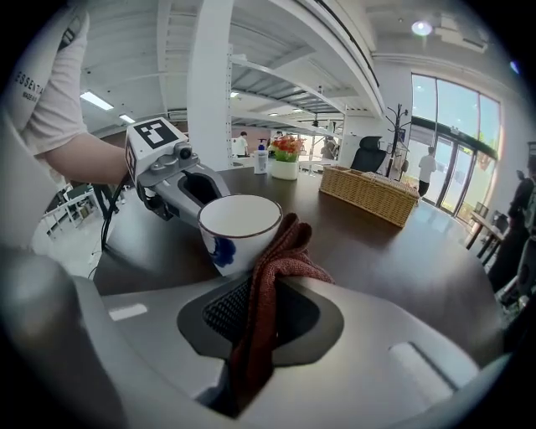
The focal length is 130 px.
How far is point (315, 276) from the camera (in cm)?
7.7
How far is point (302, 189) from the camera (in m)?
0.450
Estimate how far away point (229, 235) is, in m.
0.084
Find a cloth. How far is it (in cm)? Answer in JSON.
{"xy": [286, 256], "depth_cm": 8.3}
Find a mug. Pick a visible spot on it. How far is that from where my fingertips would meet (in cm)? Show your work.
Where the fingertips would meet: at (258, 268), depth ~ 10.7 cm
Mug: at (239, 227), depth ~ 9.1 cm
Ahead = object depth - fingertip depth = 9.1 - 10.7 = -1.6 cm
Right of the fingertips ~ -1.3 cm
Down from the fingertips ~ -4.0 cm
Distance = sqrt(ahead**2 + right**2 + down**2) = sqrt((-1.6)**2 + (-1.3)**2 + (-4.0)**2) = 4.5 cm
